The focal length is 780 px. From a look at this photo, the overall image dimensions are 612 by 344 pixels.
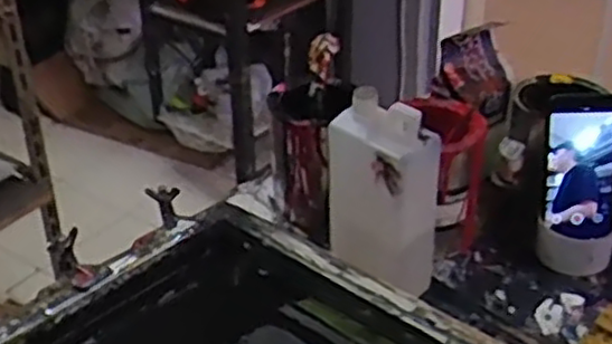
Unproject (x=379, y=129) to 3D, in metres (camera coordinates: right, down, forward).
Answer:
(0.069, -0.040, 0.717)

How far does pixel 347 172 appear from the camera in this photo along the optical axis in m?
0.706

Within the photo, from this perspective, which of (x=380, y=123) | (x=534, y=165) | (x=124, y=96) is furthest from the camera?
(x=124, y=96)

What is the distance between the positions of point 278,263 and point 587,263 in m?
0.325

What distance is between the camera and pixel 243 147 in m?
2.145

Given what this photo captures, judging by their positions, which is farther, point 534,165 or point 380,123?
point 534,165

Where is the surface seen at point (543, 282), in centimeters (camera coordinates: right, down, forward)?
(24.7, 11.5, 79.7)

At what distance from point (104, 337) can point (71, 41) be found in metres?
2.082

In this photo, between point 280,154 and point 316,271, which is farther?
point 280,154

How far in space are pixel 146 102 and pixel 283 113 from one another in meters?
1.782

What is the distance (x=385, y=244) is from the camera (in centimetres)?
76.4

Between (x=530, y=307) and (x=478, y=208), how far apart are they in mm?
129

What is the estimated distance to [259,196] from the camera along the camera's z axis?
964 mm

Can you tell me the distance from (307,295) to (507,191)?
0.247 m

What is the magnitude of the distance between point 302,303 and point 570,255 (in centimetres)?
28.4

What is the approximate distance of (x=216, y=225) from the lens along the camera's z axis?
0.838 metres

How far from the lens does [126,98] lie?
2.571m

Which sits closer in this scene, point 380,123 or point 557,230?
point 380,123

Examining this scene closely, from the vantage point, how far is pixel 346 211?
74.2 centimetres

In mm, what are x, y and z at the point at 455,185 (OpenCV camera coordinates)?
(153, 14, 782)

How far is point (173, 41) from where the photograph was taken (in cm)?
246.3

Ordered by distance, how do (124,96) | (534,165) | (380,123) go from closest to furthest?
(380,123)
(534,165)
(124,96)

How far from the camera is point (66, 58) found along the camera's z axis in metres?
2.730
